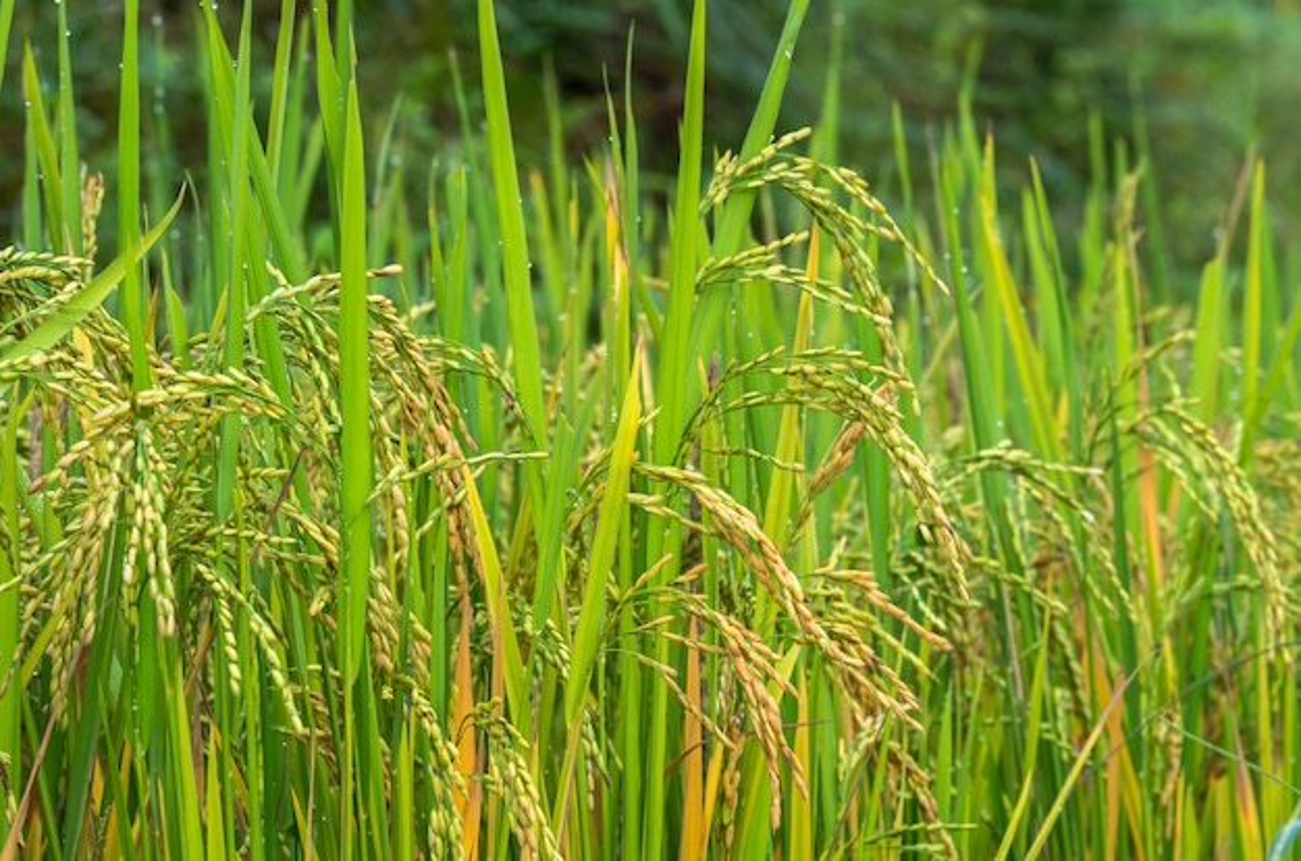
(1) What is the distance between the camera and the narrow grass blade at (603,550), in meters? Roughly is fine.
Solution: 1.29
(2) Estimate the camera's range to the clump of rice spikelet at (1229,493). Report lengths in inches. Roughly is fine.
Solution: 59
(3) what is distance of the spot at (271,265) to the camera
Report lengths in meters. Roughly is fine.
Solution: 1.39
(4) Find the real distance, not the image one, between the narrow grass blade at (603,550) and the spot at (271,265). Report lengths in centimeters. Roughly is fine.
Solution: 26
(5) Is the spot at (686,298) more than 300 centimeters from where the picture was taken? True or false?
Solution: false
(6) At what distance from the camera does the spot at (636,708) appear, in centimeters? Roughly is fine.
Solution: 135
